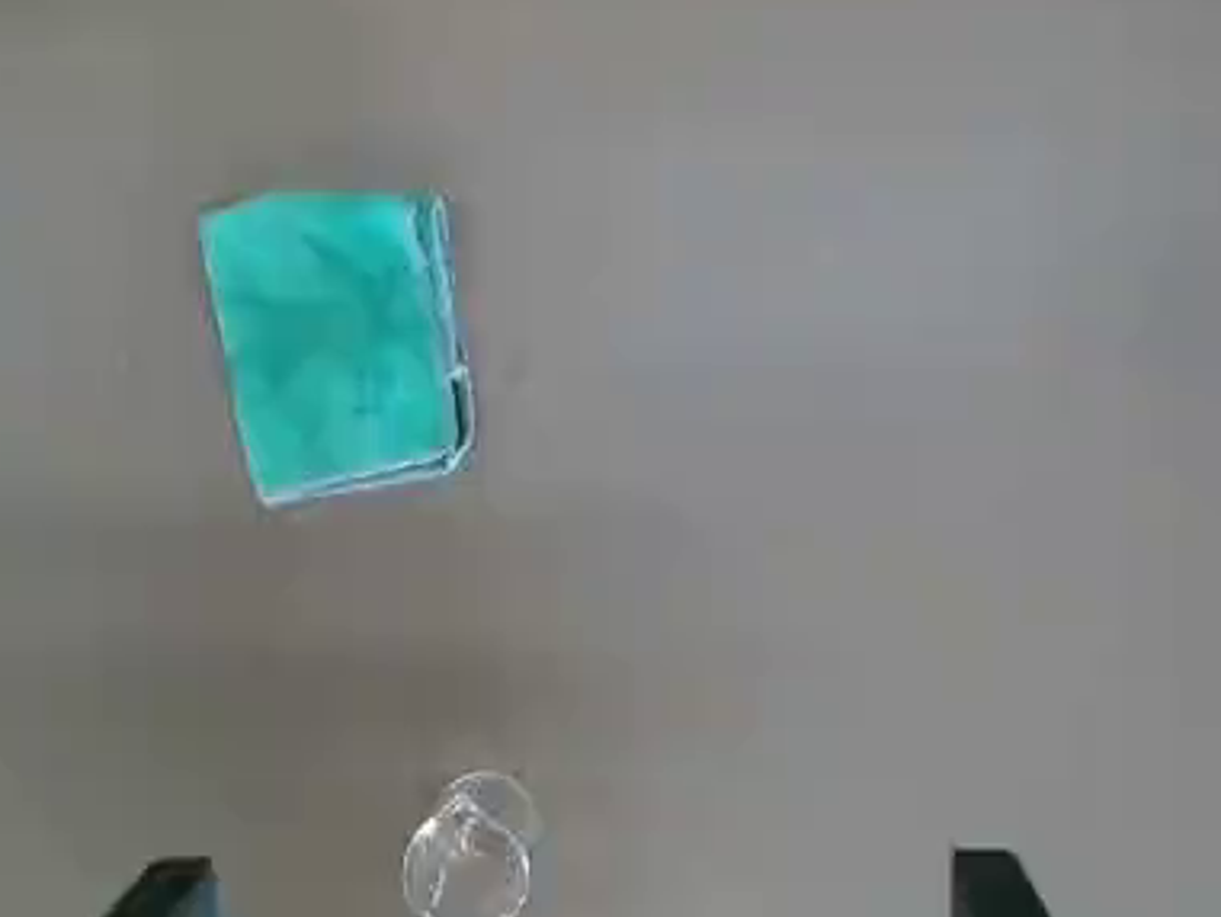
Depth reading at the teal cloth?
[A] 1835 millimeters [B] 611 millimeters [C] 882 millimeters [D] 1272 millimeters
[B]
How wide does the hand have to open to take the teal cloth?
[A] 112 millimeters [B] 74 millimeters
[A]
